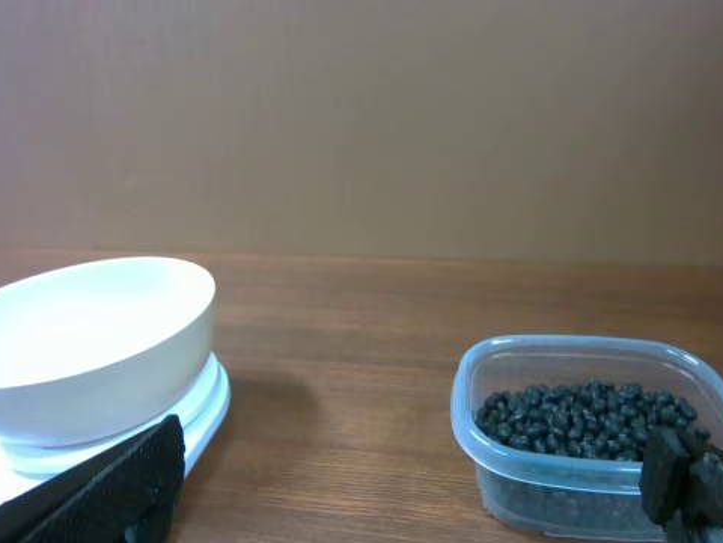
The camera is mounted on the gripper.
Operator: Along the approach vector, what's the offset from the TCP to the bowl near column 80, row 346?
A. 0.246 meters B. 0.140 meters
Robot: A. 0.246 meters
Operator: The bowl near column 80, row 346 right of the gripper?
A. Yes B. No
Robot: B. No
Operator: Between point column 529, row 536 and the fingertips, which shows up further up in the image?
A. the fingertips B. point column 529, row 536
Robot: A. the fingertips
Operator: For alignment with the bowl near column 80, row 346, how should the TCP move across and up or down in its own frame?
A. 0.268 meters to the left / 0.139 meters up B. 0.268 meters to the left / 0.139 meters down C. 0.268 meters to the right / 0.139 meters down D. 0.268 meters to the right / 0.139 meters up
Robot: B. 0.268 meters to the left / 0.139 meters down
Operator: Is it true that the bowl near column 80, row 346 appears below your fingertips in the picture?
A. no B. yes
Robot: A. no
